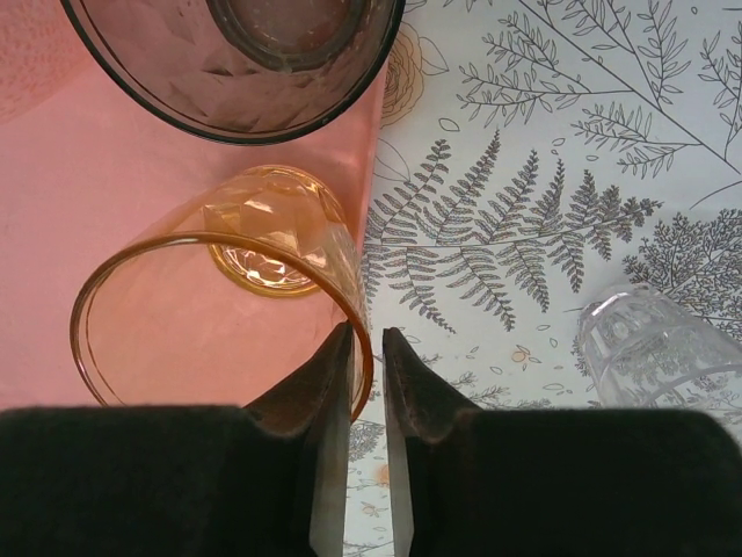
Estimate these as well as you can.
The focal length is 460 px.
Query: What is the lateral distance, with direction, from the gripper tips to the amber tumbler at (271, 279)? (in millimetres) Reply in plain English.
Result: 45 mm left.
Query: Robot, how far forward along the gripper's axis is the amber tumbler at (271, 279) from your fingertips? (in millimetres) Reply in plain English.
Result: I'd say 52 mm.
